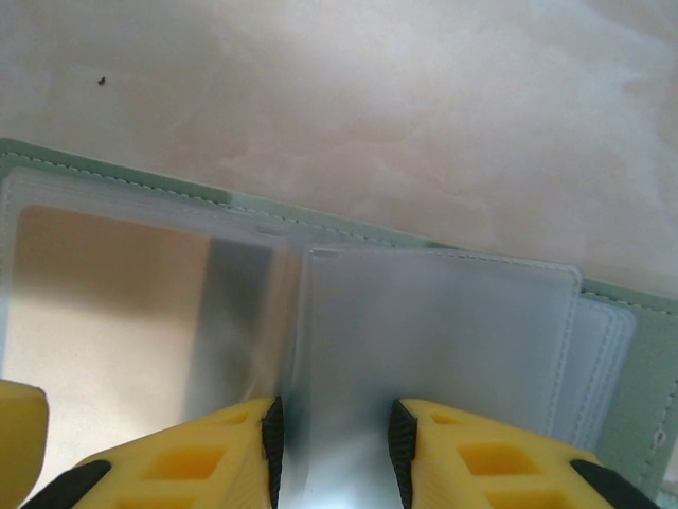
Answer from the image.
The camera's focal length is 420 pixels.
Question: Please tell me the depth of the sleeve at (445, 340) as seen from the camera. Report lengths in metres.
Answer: About 0.084 metres from the camera.

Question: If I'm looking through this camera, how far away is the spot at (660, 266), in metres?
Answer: Roughly 0.084 metres from the viewpoint.

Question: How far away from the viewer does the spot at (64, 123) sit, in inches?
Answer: About 3.7 inches from the camera.

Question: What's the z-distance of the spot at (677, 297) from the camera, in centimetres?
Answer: Close to 8.5 centimetres.

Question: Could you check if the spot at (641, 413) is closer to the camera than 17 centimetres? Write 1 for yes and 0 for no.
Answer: 1

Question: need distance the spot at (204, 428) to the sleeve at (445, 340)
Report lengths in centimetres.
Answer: Close to 4.8 centimetres.

